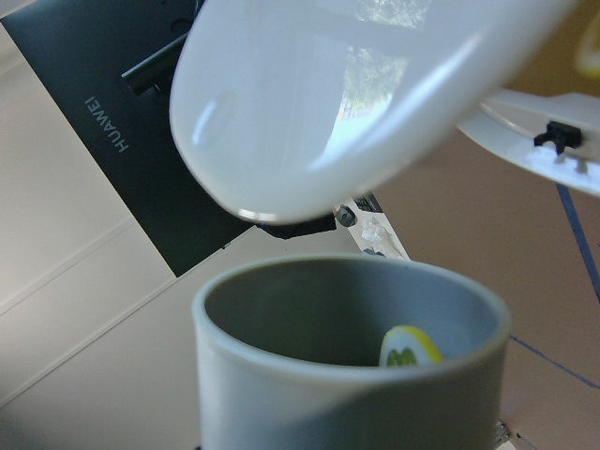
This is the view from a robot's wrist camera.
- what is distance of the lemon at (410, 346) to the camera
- 5.3 in
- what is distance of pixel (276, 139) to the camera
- 3.6 in
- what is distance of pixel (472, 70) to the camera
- 3.3 in
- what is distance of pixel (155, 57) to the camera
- 25.5 in
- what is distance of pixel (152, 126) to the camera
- 28.1 in
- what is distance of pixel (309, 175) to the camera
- 3.4 in
